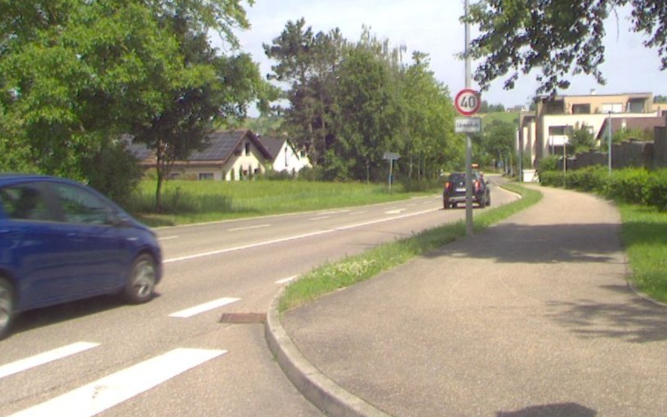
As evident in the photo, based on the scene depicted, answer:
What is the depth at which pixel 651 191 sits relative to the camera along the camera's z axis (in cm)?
2572

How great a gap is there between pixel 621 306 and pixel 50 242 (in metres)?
5.60

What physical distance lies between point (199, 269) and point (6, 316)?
5.41 metres

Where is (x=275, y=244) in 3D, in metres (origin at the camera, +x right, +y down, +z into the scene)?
(-1.27, 0.77, 18.12)

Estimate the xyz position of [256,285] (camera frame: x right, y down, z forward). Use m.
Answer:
(-1.08, 1.03, 11.55)

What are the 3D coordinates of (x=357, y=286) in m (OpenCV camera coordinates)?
(0.30, 0.92, 10.02)

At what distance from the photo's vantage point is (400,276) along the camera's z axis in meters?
11.0

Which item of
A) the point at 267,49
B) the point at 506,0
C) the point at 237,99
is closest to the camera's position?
the point at 506,0

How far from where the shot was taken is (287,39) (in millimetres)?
68278

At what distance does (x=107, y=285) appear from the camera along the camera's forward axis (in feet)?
29.5

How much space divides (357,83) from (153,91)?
4494cm

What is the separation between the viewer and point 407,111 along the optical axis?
72070 mm

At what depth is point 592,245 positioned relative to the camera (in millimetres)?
15336

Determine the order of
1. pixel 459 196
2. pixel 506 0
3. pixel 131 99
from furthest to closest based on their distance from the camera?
1. pixel 459 196
2. pixel 131 99
3. pixel 506 0

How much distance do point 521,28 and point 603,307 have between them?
202 inches

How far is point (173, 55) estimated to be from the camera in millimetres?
22656

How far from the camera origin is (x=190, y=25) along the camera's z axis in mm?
26680

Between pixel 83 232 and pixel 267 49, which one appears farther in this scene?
pixel 267 49

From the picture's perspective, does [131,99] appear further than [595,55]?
Yes

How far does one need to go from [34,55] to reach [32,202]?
16.1 meters

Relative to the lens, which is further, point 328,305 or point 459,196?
point 459,196

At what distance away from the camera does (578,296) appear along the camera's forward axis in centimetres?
863

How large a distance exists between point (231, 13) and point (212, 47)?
2533 mm
